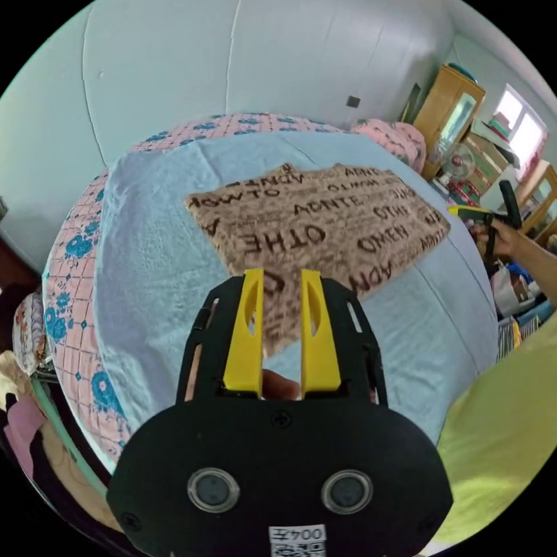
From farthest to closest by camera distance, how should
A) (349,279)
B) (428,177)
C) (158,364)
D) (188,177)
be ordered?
1. (428,177)
2. (188,177)
3. (349,279)
4. (158,364)

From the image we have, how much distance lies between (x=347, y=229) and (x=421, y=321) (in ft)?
0.904

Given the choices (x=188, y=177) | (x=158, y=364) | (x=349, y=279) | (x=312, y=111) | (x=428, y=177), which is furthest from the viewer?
(x=428, y=177)

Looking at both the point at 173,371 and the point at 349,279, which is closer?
the point at 173,371

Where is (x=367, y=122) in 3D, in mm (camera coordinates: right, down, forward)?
(866, -1519, 1308)

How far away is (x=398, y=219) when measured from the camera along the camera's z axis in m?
0.452

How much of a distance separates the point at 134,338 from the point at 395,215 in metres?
0.670

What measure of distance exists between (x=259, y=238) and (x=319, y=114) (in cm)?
153.4

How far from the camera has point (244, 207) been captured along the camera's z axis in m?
0.358

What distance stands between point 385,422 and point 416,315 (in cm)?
41.9

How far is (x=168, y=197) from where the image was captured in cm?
39.8

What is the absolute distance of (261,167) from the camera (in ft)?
1.669

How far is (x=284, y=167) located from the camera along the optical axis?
0.482 m

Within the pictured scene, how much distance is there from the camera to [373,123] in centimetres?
129.4

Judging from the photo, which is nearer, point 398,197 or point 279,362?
point 279,362

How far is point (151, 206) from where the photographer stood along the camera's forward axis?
0.376 m

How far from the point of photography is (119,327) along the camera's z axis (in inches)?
9.27

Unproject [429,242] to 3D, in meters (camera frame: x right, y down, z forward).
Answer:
(0.439, -0.105, 0.432)

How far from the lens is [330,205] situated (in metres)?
0.424

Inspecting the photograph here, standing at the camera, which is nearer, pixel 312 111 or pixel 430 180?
pixel 312 111

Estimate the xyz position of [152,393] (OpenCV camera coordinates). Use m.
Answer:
(-0.184, 0.168, 0.205)

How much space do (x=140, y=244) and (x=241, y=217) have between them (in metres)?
0.223

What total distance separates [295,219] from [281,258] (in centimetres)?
11.2
